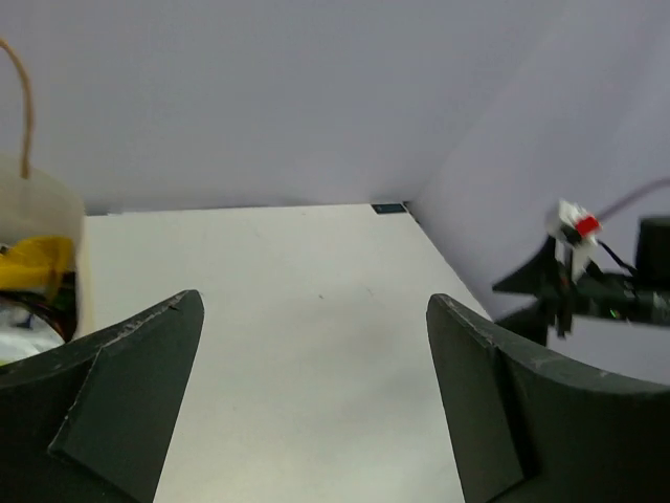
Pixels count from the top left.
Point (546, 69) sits 80.7cm from the camera.
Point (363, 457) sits 56.0cm from the camera.
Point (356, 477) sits 53.6cm from the camera.
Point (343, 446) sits 55.7cm from the camera.
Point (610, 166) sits 74.6cm from the camera.
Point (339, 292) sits 74.6cm from the camera.
